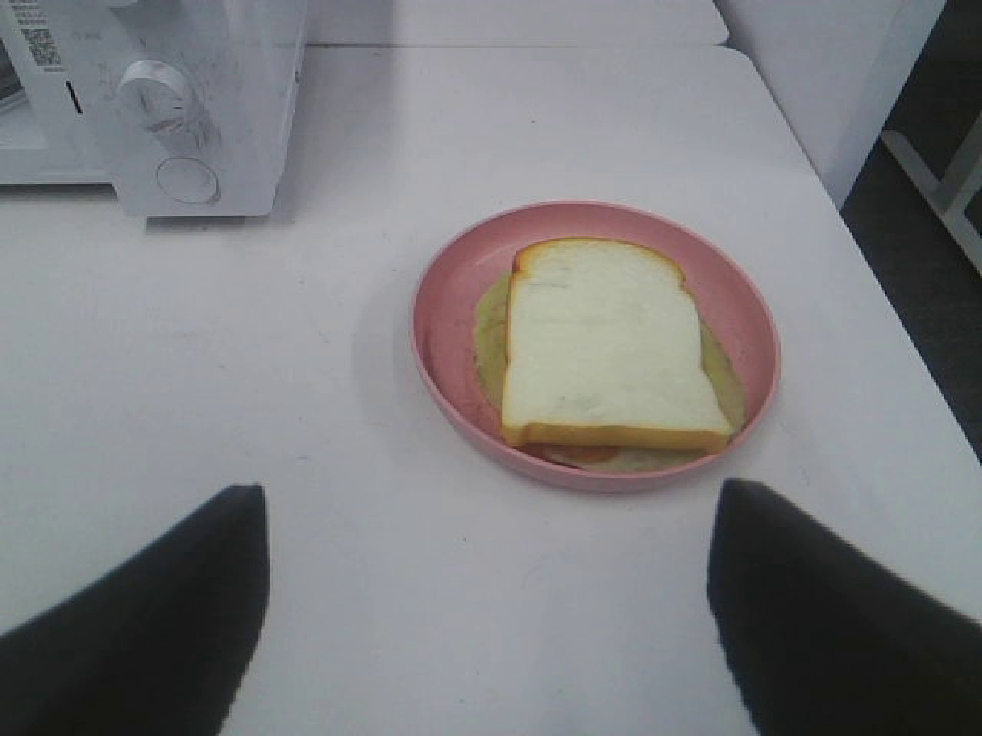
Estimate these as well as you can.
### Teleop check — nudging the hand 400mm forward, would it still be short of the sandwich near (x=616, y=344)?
No

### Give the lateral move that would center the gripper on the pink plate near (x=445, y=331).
Left: 20mm

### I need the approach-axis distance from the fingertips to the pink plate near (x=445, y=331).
Approximately 328mm

